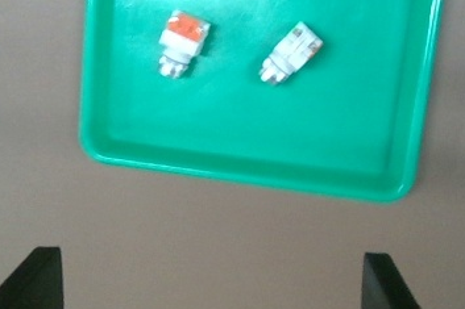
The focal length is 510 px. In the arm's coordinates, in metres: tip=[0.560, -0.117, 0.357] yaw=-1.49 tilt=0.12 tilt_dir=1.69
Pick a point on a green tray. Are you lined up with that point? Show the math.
Green tray: at (386, 138)
Spot straight below the gripper: (278, 117)
Gap right in the image ≈ 0.108 m
Gap up in the image ≈ -0.022 m
Image right, in the arm's axes = (cos(yaw), sin(yaw)) = (cos(-1.49), sin(-1.49)) = (0.081, -0.997)
Image up, in the arm's axes = (-sin(yaw), cos(yaw)) = (0.997, 0.081)
Move = gap right × image right + gap up × image up = 0.108 × (0.081, -0.997) + (-0.022) × (0.997, 0.081) = (-0.013, -0.109) m
Goal = tip + move = (0.560, -0.117) + (-0.013, -0.109) = (0.547, -0.226) m
Length of the move = √((-0.013)² + (-0.109)²) = 0.110 m
Lined up (within 0.02 m)? 0.110 ≥ 0.02, so no
